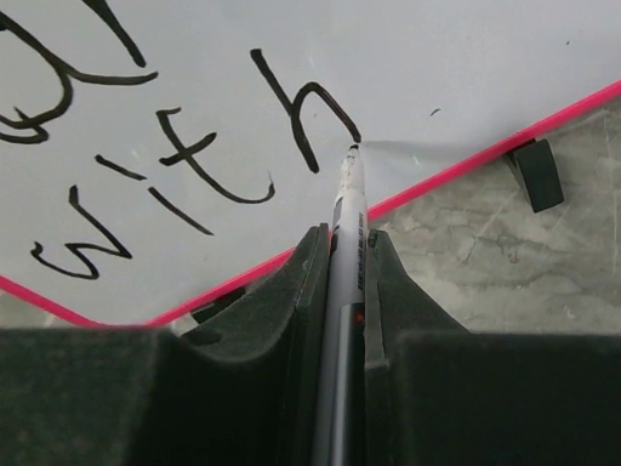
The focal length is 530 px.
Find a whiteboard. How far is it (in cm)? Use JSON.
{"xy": [98, 29], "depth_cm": 14.9}
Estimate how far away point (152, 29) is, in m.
0.152
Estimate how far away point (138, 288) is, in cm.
22.8
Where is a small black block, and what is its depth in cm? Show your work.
Location: (530, 158)
Opposite edges: (520, 183), (556, 168)
Span in pixels = √((556 - 520)² + (183 - 168)²) = 39 px
Physical span ≈ 1.4 cm
Distance = focal length × physical span / span in pixels = 530 × 1.4 / 39 = 19.0 cm
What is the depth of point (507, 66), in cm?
18.4
